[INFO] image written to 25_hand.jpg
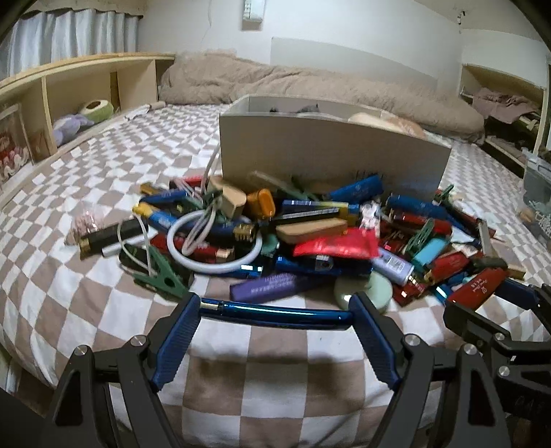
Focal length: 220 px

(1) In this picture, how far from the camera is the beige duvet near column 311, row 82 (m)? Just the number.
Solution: 0.957
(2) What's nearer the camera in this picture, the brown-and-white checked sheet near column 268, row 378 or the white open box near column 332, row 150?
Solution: brown-and-white checked sheet
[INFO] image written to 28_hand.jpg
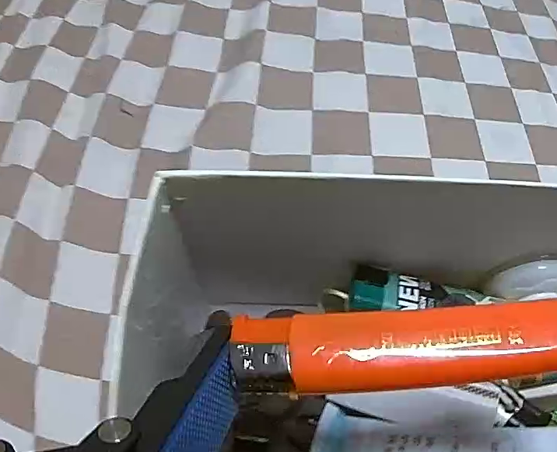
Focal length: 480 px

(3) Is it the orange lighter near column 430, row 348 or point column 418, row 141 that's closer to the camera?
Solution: orange lighter near column 430, row 348
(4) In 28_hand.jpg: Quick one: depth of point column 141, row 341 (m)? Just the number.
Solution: 0.146
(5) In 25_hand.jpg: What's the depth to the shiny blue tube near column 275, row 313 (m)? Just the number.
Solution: 0.100
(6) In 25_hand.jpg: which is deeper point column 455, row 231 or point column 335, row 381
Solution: point column 455, row 231
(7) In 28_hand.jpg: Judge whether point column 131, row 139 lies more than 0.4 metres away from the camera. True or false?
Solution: false
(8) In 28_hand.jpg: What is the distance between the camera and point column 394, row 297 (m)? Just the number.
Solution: 0.200
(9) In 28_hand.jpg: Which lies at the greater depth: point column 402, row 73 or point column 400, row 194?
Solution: point column 402, row 73
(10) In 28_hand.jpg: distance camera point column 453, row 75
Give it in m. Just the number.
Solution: 0.345
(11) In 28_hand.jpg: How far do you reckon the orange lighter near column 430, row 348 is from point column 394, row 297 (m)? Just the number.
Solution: 0.103
